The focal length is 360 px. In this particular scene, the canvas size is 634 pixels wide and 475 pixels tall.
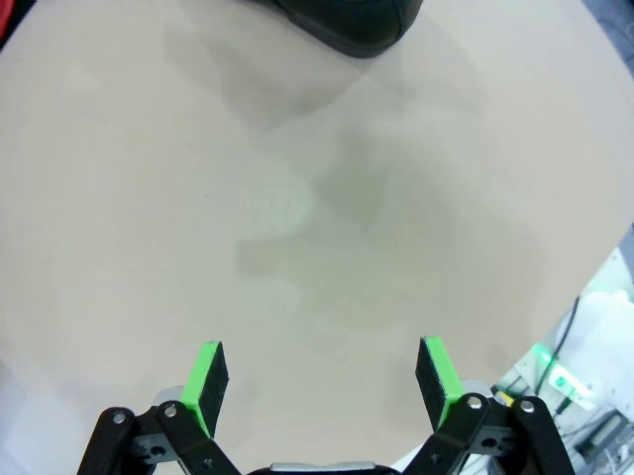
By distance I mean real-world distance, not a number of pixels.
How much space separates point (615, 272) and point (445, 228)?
1.213ft

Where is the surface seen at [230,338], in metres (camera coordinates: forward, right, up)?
(0.282, -0.071, -0.077)

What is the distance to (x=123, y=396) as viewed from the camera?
293 mm

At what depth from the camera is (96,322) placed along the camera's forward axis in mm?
278

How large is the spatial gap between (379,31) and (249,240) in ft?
0.569

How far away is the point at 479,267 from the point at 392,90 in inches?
6.19

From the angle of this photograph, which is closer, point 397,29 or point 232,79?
point 397,29

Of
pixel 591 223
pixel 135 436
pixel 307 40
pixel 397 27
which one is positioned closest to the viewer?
pixel 135 436

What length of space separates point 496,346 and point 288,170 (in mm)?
238

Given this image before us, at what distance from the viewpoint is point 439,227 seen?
0.267m

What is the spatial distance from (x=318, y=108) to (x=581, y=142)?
240 millimetres

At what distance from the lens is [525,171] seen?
0.851 ft

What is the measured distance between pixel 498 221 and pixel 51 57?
0.423 metres

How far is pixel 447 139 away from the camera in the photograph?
0.254 metres

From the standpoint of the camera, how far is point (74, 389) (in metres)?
0.292

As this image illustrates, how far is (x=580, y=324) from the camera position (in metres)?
0.392

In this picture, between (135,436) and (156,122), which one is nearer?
(135,436)

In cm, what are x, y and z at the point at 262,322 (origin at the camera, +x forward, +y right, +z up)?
(27.9, -4.4, -6.2)

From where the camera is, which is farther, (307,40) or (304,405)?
(304,405)

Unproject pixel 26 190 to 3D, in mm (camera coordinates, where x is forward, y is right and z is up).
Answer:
(253, -272, 51)

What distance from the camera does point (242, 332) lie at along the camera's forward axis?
0.281 meters

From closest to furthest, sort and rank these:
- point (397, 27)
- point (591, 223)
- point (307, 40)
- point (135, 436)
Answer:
point (135, 436) → point (397, 27) → point (307, 40) → point (591, 223)

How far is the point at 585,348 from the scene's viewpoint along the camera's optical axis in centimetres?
36.9
